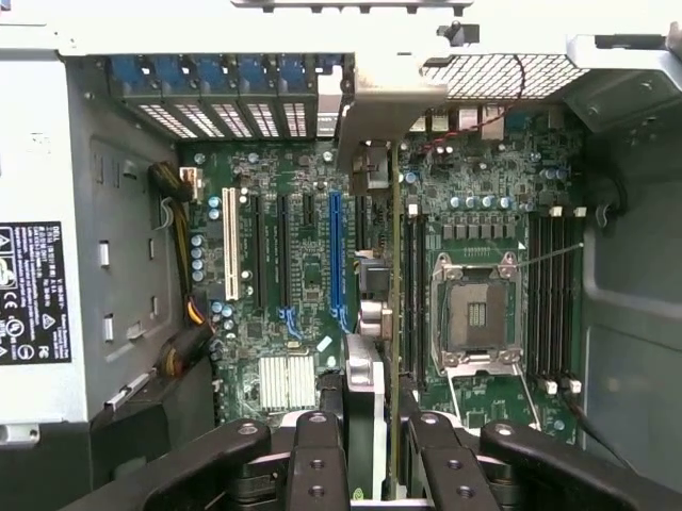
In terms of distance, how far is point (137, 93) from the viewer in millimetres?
217

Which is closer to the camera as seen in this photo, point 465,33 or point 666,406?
point 465,33

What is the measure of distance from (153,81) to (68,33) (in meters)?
0.044

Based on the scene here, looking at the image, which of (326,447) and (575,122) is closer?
(326,447)

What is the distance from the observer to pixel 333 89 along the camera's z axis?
225 mm

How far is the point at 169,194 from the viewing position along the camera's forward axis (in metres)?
0.266

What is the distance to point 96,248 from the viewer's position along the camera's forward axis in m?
0.205

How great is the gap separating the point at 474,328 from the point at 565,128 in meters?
0.180

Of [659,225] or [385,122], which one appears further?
[659,225]

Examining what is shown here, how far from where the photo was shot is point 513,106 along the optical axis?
1.027 ft

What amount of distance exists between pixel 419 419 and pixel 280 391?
0.245 meters

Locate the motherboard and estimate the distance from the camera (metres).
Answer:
(309, 276), 0.337 metres

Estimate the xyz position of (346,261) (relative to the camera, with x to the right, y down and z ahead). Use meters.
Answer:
(0.006, 0.000, 0.335)

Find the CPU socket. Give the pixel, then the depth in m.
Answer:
(475, 315), 0.346 m

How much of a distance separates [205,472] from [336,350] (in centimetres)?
25.9

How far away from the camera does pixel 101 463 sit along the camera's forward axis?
0.195 meters

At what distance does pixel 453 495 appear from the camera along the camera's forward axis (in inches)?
2.93

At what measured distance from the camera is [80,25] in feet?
0.577

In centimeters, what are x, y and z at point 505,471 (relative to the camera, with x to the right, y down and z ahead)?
(3.8, 4.8, 9.5)

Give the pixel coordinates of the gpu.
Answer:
[362,383]
